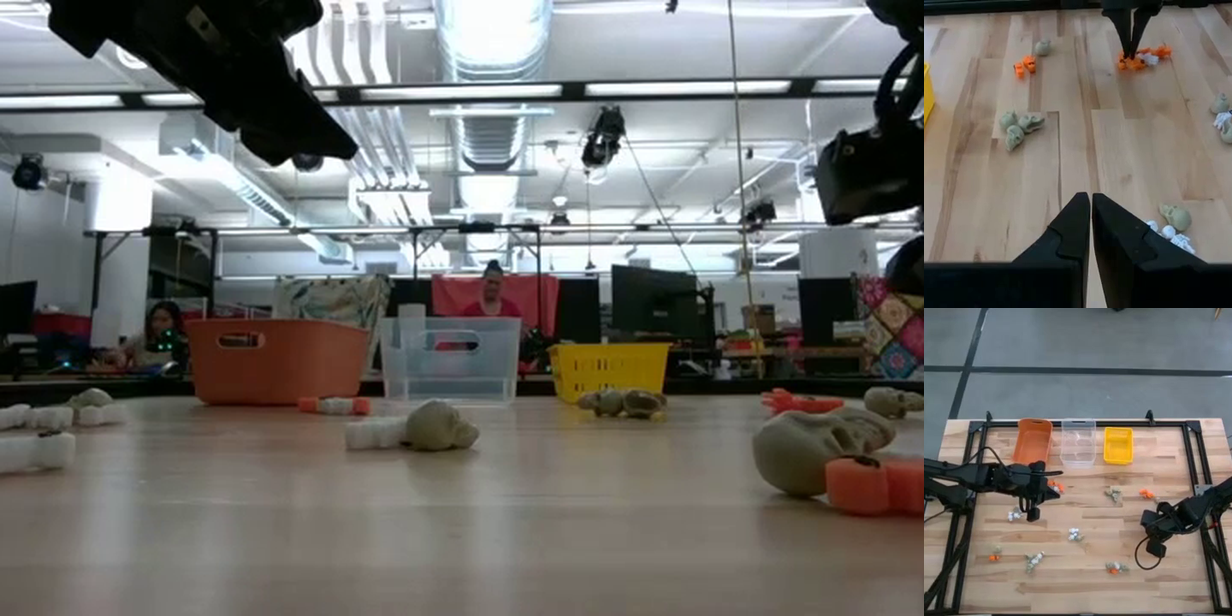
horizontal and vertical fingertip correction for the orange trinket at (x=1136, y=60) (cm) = right by 9.8; up by 4.8
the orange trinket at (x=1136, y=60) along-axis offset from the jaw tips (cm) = 35.7
